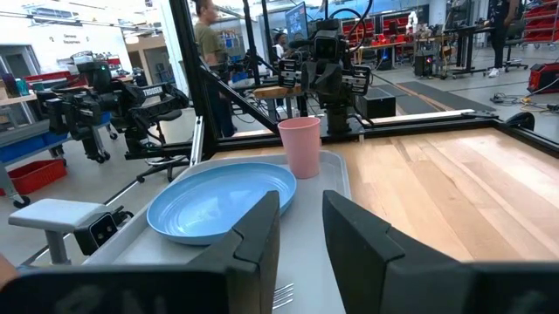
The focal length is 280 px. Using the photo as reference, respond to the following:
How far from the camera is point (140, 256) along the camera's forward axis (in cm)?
39.1

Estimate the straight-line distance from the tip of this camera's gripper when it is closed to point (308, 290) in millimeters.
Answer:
218

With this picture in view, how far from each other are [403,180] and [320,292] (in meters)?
0.285

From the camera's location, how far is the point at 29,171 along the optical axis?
124.76 inches

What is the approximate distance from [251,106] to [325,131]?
21.5 centimetres

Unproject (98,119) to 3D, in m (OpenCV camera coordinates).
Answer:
(-0.441, -0.095, 0.679)

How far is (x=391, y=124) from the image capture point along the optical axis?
29.16 inches

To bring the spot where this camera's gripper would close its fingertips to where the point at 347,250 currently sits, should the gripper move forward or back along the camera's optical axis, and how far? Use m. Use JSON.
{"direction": "back", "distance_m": 0.027}

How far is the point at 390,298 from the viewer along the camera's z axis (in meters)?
0.058

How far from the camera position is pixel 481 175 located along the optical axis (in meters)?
0.464

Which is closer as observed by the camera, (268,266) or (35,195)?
(268,266)

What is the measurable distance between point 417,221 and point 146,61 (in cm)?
542.3

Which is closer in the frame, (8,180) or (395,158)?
(395,158)

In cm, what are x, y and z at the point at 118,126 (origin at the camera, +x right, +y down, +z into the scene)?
(-47.2, -9.2, 82.1)

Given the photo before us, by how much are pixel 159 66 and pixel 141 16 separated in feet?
3.002

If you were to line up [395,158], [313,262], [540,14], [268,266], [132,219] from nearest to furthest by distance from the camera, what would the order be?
[268,266]
[313,262]
[132,219]
[395,158]
[540,14]

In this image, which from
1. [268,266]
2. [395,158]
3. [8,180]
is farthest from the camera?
[8,180]

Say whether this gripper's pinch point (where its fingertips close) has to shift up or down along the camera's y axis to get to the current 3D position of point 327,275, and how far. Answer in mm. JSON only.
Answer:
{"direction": "down", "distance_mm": 110}

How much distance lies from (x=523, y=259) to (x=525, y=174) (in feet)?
0.729

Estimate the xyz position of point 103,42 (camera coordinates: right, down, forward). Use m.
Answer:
(-3.095, -2.042, 4.904)

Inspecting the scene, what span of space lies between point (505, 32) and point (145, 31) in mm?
5853

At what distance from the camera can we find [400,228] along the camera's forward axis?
1.204 ft

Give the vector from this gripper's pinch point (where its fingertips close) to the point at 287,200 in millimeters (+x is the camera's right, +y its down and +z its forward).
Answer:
(2, 45, 318)

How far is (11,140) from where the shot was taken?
9.486 ft

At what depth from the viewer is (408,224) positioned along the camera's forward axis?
0.375 m

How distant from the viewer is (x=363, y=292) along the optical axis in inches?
2.80

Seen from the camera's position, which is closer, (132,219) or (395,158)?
(132,219)
